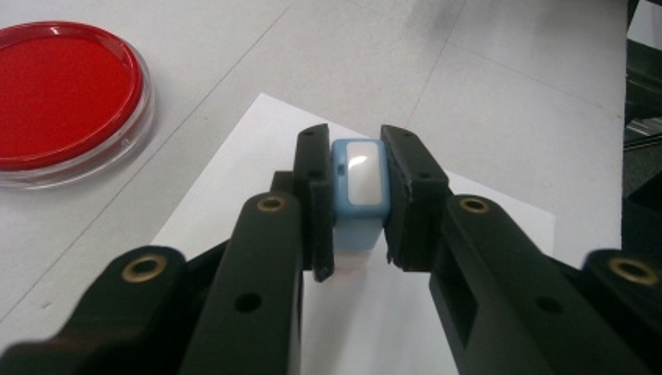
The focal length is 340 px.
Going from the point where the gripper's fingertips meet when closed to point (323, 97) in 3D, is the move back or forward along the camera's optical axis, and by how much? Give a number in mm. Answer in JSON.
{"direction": "forward", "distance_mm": 61}

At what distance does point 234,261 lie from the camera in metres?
0.059

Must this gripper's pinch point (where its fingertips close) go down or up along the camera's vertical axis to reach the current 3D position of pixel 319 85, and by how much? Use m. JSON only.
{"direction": "up", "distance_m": 0.048}

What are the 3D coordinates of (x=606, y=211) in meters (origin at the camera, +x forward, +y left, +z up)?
(0.158, -0.130, -0.011)

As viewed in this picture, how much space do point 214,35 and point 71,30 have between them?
0.206 feet

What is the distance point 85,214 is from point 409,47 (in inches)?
7.05

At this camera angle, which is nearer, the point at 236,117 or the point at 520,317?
the point at 520,317

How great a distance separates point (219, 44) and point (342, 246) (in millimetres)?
133

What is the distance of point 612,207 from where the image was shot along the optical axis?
0.160m

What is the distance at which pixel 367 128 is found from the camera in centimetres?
16.3

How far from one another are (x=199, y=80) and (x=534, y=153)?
6.69 inches

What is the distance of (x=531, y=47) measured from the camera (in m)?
0.209

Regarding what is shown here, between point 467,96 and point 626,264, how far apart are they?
0.138m

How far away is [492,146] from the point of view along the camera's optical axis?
168 mm

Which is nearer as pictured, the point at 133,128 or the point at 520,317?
the point at 520,317

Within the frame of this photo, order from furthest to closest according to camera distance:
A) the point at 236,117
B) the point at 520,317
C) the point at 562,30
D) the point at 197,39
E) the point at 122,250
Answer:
the point at 562,30, the point at 197,39, the point at 236,117, the point at 122,250, the point at 520,317

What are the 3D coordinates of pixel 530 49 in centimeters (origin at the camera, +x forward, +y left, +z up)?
(20.8, -12.3, 8.6)

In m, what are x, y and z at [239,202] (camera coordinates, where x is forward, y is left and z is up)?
(0.138, 0.037, -0.006)

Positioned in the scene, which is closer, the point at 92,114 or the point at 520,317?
the point at 520,317

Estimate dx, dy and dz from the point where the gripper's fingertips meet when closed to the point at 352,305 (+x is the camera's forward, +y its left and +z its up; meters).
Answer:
(0.017, -0.003, -0.048)

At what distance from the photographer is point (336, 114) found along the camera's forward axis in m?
0.165

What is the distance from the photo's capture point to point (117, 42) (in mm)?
149

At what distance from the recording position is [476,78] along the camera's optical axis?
18.9 centimetres

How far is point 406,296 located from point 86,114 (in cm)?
14.4

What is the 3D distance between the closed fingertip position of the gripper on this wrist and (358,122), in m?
0.063

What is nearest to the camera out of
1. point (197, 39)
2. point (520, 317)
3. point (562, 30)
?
point (520, 317)

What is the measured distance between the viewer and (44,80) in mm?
139
